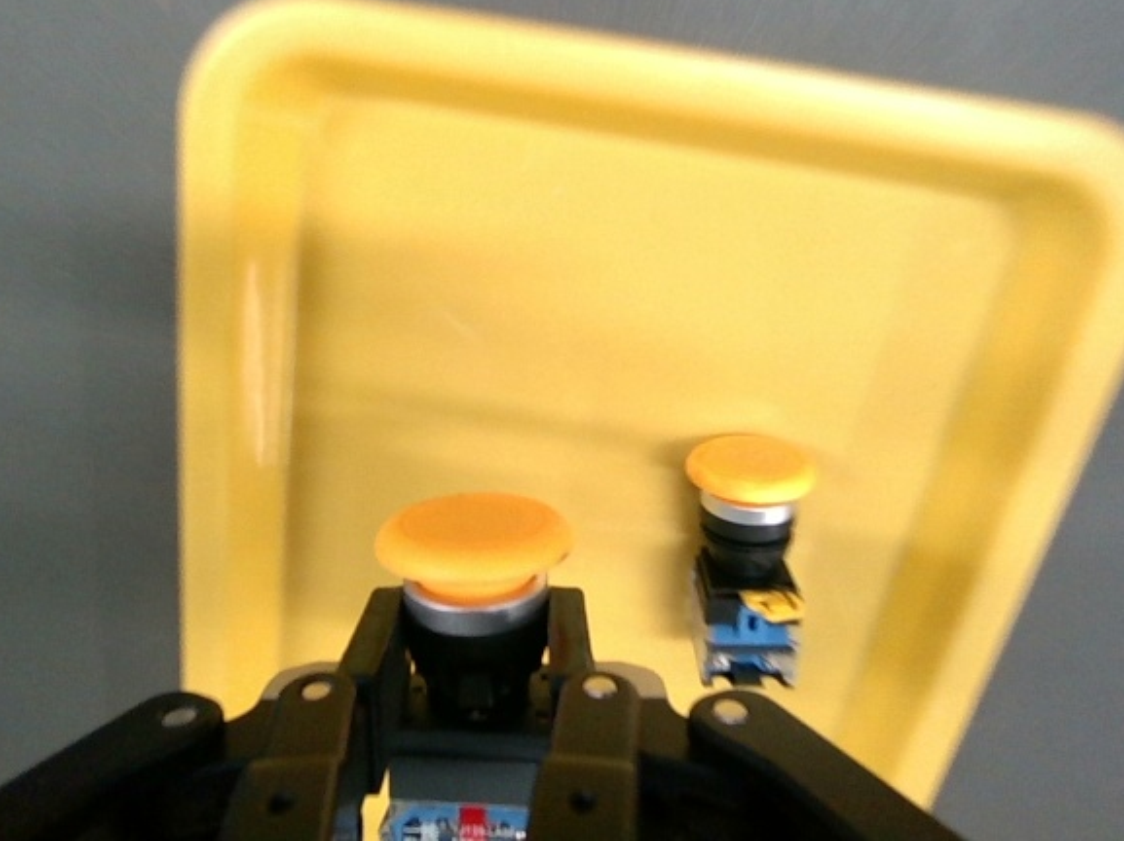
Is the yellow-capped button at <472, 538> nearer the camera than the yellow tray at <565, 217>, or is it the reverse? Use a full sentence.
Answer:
Measured from the camera, the closer of the yellow-capped button at <472, 538> and the yellow tray at <565, 217> is the yellow-capped button.
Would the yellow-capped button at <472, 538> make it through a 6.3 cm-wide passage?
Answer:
yes
